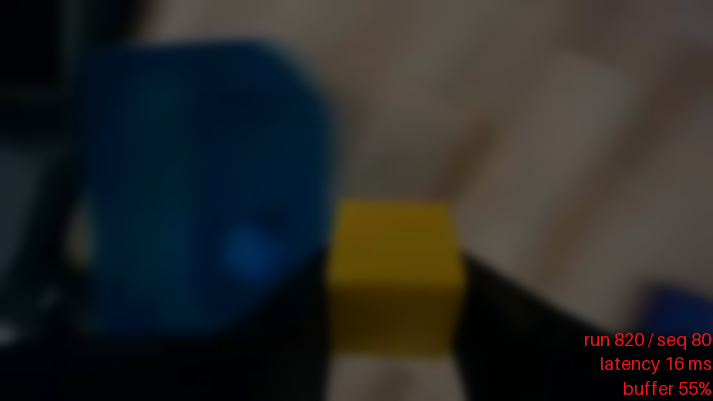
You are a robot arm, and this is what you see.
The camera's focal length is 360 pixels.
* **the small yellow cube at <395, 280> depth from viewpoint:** 8.0 cm.
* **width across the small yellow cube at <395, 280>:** 3.2 cm.
